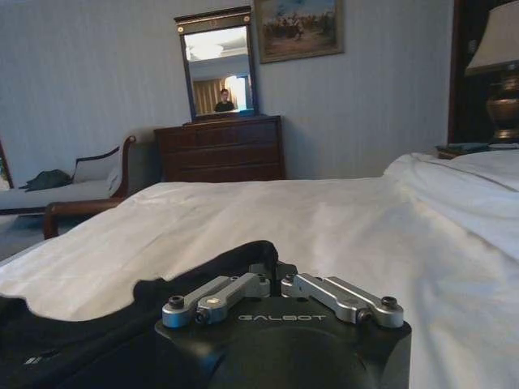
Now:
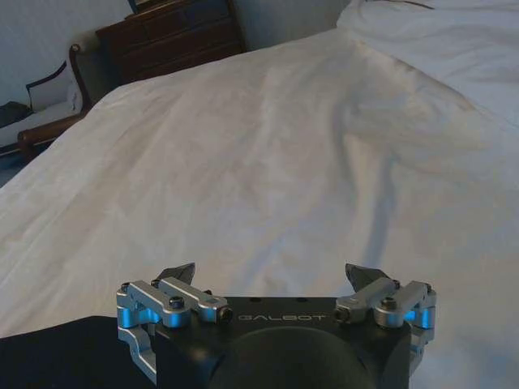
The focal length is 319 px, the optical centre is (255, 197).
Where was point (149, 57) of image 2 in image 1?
[194, 160]
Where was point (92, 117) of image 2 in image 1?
[124, 208]
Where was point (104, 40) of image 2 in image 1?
[158, 137]
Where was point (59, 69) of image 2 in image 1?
[111, 151]
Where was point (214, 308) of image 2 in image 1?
moved
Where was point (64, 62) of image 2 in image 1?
[117, 147]
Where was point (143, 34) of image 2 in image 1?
[194, 140]
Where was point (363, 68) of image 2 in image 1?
[427, 230]
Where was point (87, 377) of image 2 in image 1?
out of view
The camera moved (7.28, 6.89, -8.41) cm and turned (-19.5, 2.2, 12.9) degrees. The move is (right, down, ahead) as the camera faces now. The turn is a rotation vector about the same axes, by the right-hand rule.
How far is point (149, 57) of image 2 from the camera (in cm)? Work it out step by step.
Match in image 1: (194, 160)
Lens distortion: small
Corrected for the turn = (194, 160) rotated by (19.5, -2.2, -12.9) degrees = (154, 59)
Disparity in x = 154 − 149 = 5 px, too small to triangulate
Depth by eye ≈ 271.6 cm
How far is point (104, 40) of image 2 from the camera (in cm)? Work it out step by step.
Match in image 1: (158, 137)
Lens distortion: small
Corrected for the turn = (158, 137) rotated by (19.5, -2.2, -12.9) degrees = (106, 41)
Disparity in x = 106 − 104 = 2 px, too small to triangulate
Depth by eye ≈ 262.8 cm
